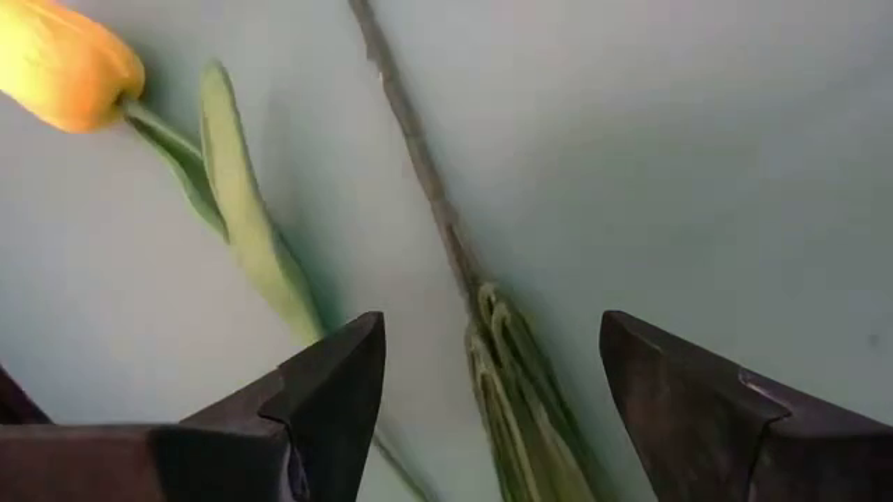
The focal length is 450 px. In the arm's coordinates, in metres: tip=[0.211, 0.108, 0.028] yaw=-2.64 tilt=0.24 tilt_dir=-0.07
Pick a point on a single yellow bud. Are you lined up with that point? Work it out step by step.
Single yellow bud: at (63, 63)
Going straight down, the gripper lands at: (507, 287)
Gap right in the picture ≈ -0.129 m
Gap up in the picture ≈ 0.068 m
Picture right, in the arm's axes = (cos(yaw), sin(yaw)) = (cos(-2.64), sin(-2.64)) = (-0.877, -0.481)
Picture up, in the arm's axes = (-sin(yaw), cos(yaw)) = (0.481, -0.877)
Move = gap right × picture right + gap up × picture up = -0.129 × (-0.877, -0.481) + 0.068 × (0.481, -0.877) = (0.146, 0.002) m
Target = tip + move = (0.211, 0.108) + (0.146, 0.002) = (0.357, 0.110) m
Length of the move = √(0.146² + 0.002²) = 0.146 m
Lined up (within 0.02 m)? 0.146 ≥ 0.02, so no
